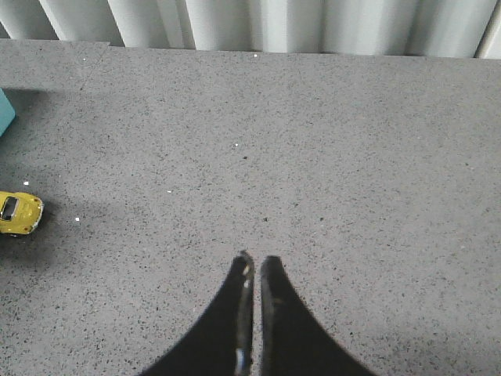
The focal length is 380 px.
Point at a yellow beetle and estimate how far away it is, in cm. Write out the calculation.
Location: (21, 211)
Endpoints: (21, 193), (21, 234)
Span in pixels = 234 - 193 = 41 px
Actual span: about 4.5 cm
Distance from the camera = focal length * actual span / span in pixels = 380 * 4.5 / 41 = 41.7 cm
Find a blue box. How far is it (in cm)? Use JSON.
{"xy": [8, 113], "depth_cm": 53.5}
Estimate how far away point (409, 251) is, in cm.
38.3
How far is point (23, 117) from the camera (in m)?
0.553
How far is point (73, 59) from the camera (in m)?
0.636
